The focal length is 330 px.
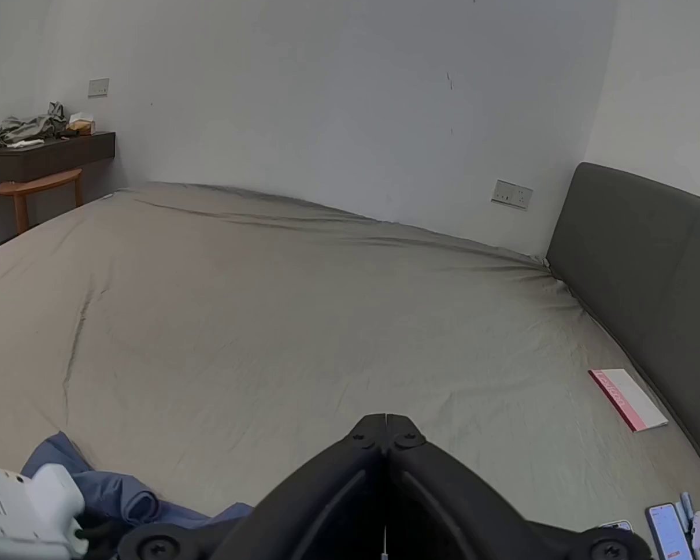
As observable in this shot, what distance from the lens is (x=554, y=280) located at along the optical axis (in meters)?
1.156

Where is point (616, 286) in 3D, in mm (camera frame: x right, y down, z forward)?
(846, 23, 815)

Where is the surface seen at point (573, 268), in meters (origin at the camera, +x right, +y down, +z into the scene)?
(0.872, -0.046, 1.089)

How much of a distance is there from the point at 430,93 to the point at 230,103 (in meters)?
0.866

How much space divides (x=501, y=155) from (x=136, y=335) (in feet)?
4.575

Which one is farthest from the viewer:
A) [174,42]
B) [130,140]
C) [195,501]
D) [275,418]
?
[130,140]

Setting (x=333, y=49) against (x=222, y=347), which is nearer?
(x=222, y=347)

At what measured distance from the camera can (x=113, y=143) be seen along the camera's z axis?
138.8cm

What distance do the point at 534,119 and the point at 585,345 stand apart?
962mm

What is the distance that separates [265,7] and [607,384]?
179.8cm

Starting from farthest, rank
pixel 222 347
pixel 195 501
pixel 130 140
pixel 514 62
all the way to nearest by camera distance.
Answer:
pixel 130 140 → pixel 514 62 → pixel 222 347 → pixel 195 501

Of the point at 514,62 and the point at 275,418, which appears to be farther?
the point at 514,62

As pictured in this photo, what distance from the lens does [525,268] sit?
1.210m

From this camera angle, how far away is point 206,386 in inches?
18.98

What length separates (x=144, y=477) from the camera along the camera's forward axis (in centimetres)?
31.9

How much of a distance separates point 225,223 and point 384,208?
66.9 cm

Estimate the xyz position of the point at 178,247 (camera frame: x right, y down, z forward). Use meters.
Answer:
(-0.505, -0.095, 0.885)

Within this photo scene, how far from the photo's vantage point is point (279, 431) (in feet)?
1.424

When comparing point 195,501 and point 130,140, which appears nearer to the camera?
point 195,501

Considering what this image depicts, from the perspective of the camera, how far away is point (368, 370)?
22.84 inches

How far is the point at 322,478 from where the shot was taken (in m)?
0.073

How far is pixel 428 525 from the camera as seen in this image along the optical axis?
0.062 meters

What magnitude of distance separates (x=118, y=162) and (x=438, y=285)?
174.0 cm
